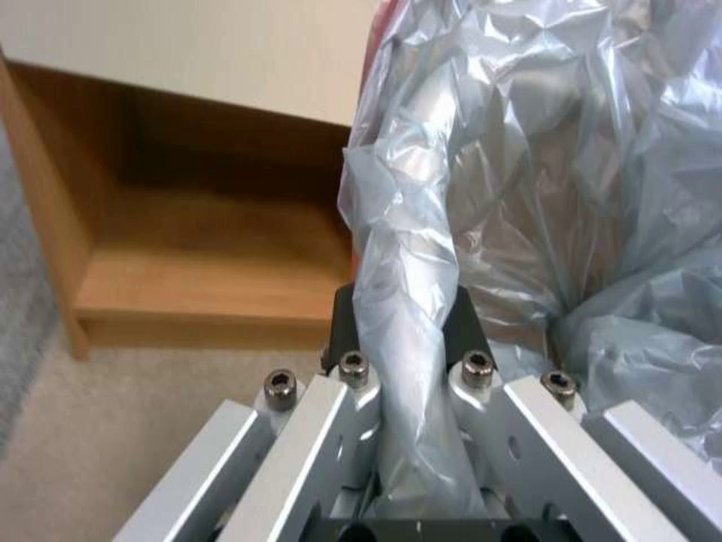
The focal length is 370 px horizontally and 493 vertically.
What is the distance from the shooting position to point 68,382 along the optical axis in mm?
423

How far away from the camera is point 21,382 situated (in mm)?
409

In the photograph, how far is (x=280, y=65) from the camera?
0.310 metres

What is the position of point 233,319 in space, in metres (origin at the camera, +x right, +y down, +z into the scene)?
(-0.161, 0.044, 0.460)

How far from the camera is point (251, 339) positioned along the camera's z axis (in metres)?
0.498

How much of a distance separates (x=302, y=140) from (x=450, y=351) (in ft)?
1.988

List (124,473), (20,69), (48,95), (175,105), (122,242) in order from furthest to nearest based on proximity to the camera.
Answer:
(175,105) > (122,242) > (124,473) > (48,95) > (20,69)

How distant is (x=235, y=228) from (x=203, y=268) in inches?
3.05

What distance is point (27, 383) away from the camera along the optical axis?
1.347 ft

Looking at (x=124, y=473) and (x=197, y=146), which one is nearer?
(x=124, y=473)

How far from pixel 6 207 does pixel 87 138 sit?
10.19 inches

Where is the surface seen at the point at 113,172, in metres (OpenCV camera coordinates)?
(-0.345, -0.104, 0.502)

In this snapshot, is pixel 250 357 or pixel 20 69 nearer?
pixel 20 69

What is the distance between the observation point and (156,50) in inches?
11.22

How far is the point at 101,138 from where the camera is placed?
1.493ft

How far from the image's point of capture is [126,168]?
1.805 ft

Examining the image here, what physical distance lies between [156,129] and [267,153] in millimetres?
181

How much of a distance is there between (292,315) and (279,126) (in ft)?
0.947

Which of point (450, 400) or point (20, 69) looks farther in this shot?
point (20, 69)

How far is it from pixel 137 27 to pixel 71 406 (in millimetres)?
328

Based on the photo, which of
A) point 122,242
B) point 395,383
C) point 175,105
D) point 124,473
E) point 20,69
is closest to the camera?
point 395,383

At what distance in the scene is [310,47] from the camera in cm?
30.7

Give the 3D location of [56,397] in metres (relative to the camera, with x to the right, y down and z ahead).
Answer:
(-0.348, 0.106, 0.410)
